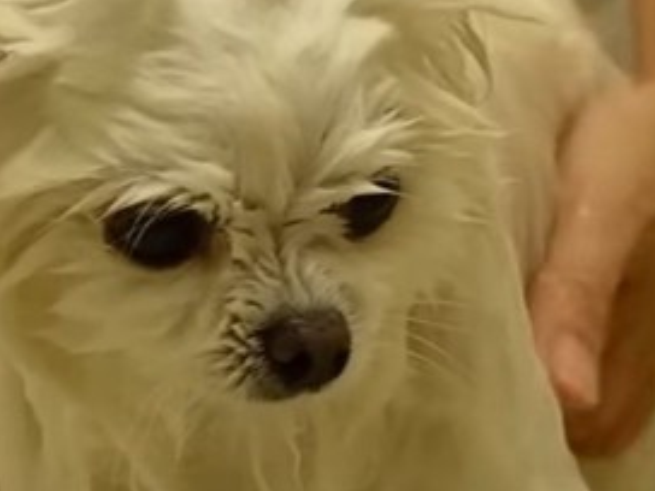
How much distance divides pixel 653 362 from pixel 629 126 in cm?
7

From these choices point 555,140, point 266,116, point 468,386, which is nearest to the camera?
point 266,116

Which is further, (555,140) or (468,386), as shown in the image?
(555,140)

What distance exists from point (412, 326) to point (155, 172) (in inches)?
3.7

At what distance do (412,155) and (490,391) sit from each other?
0.08 meters

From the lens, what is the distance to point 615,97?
2.12 feet

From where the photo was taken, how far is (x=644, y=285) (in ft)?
2.04

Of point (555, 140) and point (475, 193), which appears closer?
point (475, 193)

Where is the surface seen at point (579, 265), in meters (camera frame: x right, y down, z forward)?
(0.07, 0.01, 0.59)

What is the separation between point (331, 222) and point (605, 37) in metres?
0.44

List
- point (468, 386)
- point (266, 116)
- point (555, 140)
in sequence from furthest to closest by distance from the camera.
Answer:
point (555, 140) > point (468, 386) > point (266, 116)

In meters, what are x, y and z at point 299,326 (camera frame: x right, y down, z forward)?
(-0.01, 0.02, 0.45)

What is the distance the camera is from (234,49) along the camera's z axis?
44cm

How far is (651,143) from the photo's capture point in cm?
61

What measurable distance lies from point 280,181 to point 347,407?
79 millimetres

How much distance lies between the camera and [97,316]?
47 centimetres

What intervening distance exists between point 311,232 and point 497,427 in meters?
0.09

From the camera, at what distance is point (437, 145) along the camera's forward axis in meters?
0.48

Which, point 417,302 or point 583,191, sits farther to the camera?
point 583,191

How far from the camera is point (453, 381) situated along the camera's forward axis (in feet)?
1.69

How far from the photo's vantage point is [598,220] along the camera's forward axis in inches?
23.4

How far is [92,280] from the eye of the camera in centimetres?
46

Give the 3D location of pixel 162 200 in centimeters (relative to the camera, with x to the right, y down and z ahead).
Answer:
(-3, -1, 44)
